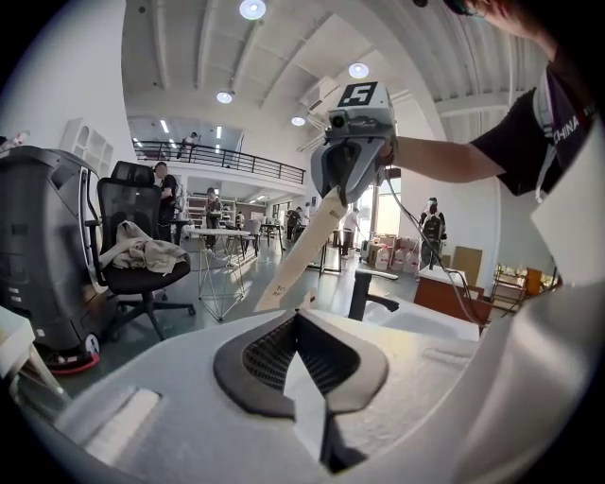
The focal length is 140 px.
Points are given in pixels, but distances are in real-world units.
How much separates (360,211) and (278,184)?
3.692 meters

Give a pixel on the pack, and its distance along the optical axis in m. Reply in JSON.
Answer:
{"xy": [302, 250], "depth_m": 0.164}

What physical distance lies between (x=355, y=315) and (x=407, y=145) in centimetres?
39.1

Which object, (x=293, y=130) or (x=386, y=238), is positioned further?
(x=293, y=130)

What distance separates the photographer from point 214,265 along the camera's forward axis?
2188 mm

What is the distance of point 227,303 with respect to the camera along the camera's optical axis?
1.187 meters

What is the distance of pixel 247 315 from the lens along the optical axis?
1084mm

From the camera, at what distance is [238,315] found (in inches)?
41.68

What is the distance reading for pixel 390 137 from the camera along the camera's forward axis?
0.463 ft

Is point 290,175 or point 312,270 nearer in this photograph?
point 312,270

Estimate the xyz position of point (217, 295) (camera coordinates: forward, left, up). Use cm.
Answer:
(129.9, 83.9, -57.7)

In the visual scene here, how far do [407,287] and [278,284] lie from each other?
8.751 feet

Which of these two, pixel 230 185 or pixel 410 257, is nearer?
pixel 410 257

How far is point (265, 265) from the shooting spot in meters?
2.591

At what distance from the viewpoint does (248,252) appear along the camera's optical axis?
329.4 centimetres

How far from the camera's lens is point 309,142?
228.86 inches

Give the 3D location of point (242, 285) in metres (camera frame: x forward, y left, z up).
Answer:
(1.611, 0.689, -0.563)

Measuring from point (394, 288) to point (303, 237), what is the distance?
2415mm
